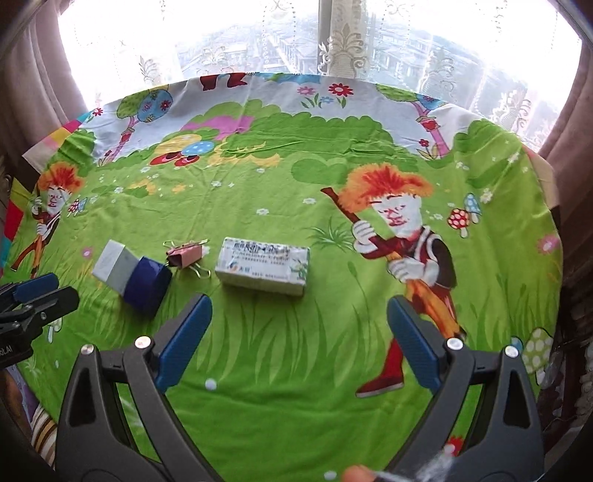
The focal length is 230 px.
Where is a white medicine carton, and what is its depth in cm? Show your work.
Position in the image: (265, 265)
Endpoints: (217, 260), (307, 272)
Apparent span = √((307 - 217)² + (272 - 260)²) = 91 px
Actual span ≈ 7.2 cm
Distance from the camera = focal length × actual span / apparent span = 230 × 7.2 / 91 = 18.2 cm
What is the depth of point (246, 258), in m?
0.176
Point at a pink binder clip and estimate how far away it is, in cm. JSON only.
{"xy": [185, 256], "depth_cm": 17.9}
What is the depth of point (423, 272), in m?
0.194
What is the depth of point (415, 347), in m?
0.074
